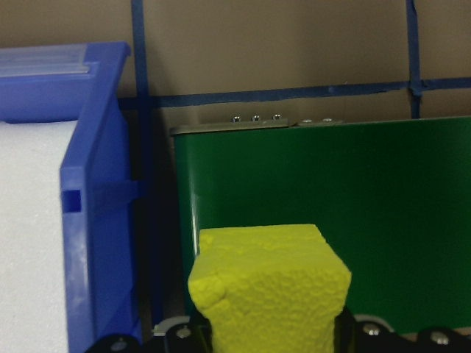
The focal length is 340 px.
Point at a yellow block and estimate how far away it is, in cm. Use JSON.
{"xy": [269, 287], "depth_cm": 12.2}
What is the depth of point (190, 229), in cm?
22.4
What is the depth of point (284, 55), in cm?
28.4
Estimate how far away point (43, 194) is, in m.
0.270
